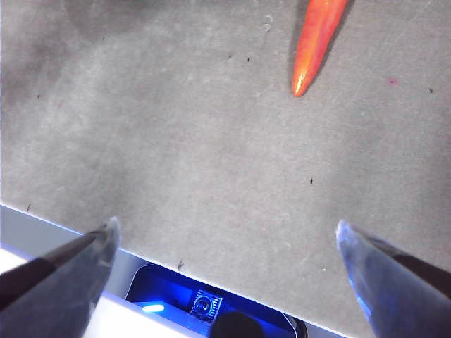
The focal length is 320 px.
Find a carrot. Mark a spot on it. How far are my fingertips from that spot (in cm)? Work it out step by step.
Where the fingertips would meet: pixel (230, 229), depth ~ 13.4 cm
Carrot: pixel (323, 15), depth ~ 33.6 cm
Forward = object depth - fingertip depth = 33.6 - 13.4 = 20.2 cm
Right of the fingertips ~ 9.7 cm
Down from the fingertips ~ -18.6 cm
Straight-line distance = sqrt(forward**2 + right**2 + down**2) = sqrt(20.2**2 + 9.7**2 + (-18.6)**2) = 29.1 cm
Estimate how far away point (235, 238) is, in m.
0.330
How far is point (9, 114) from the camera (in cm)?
44.7
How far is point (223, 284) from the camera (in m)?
0.321
